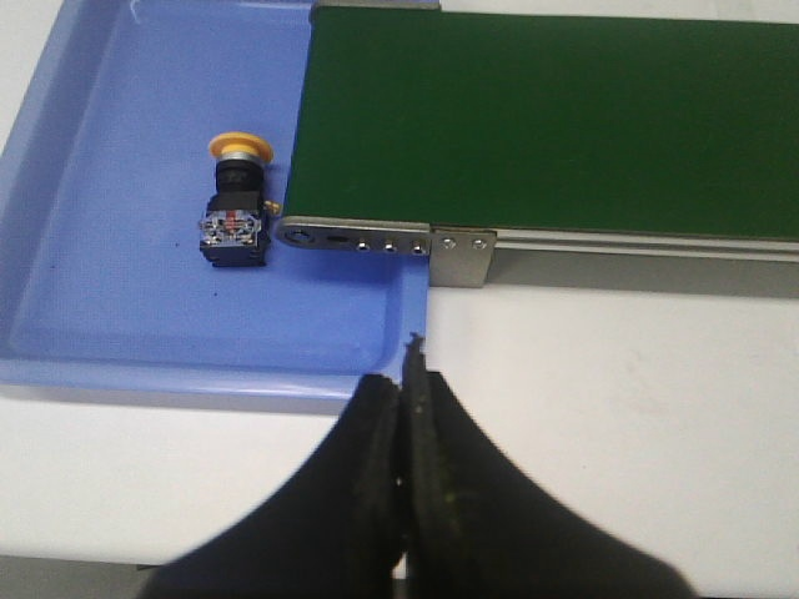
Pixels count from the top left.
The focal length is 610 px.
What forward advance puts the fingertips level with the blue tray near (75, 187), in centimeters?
about 29.7 centimeters
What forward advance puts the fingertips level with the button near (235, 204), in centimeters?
about 25.6 centimeters
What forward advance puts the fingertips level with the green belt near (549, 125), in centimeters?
about 24.1 centimeters
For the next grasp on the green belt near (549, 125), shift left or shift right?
right
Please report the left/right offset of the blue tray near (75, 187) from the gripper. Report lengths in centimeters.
left 20.3 centimeters
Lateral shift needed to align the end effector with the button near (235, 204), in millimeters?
left 93 millimeters
